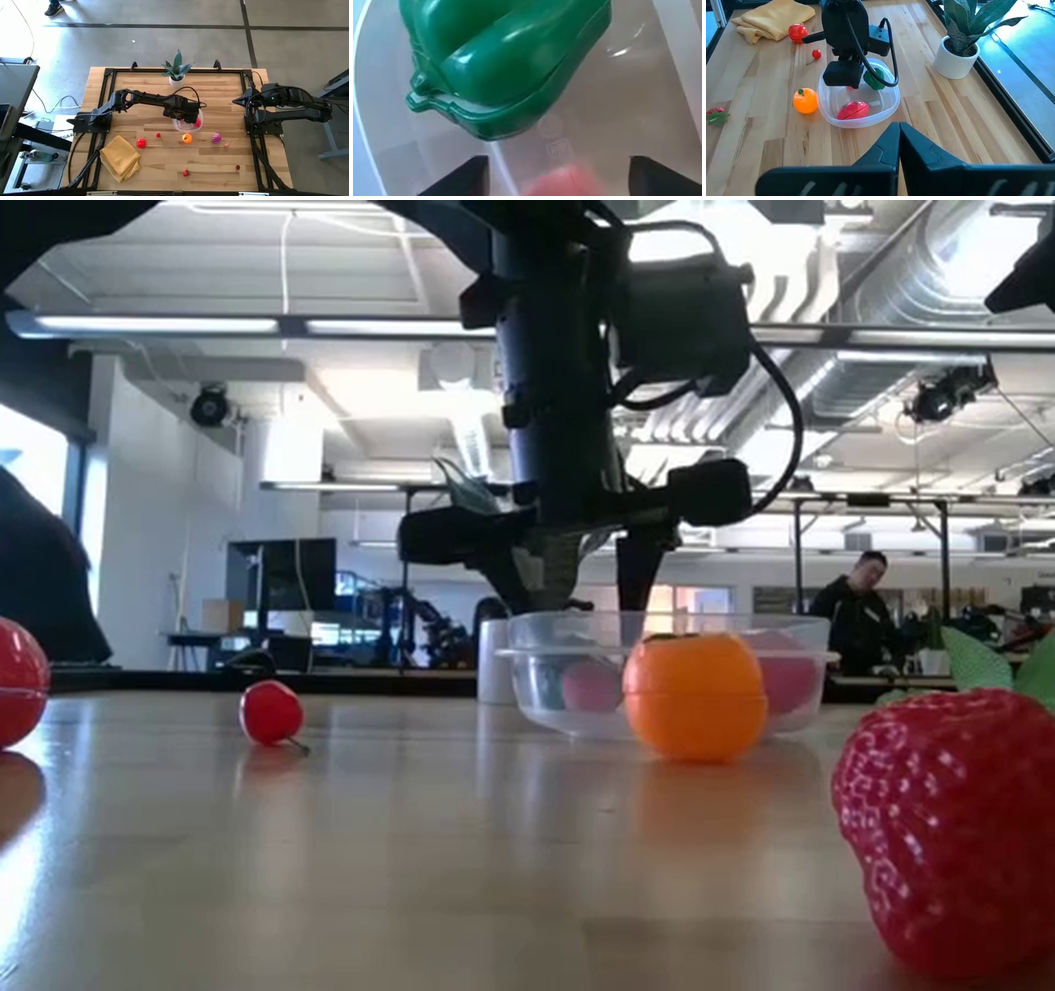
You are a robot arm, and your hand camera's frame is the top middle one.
Is point [423, 32] more in the foreground than point [542, 166]? Return a boolean.
=> true
Tell me: the green toy pepper seen at [506, 26] or point [698, 174], which is nearer the camera? Tell me briefly.
=> Looks like the green toy pepper seen at [506, 26].
Tell me how far it is between the green toy pepper seen at [506, 26] and point [615, 106]. (in millimeters) Tell me briefly.
=> Around 54 mm, point to point.
Does point [502, 2] or point [615, 106] sit farther from the camera? Answer in a sentence.
=> My answer is point [615, 106].
Depth reading at point [359, 70] in millimeters? Tell me briefly.
=> Approximately 114 mm.
From the camera, how far is point [438, 60] in millimeters? Tell me briefly.
=> Estimated at 84 mm.
Measure how far point [359, 70] and point [502, 2] are from each other. (in millimeters) Answer in a sentence.
=> It's about 56 mm.
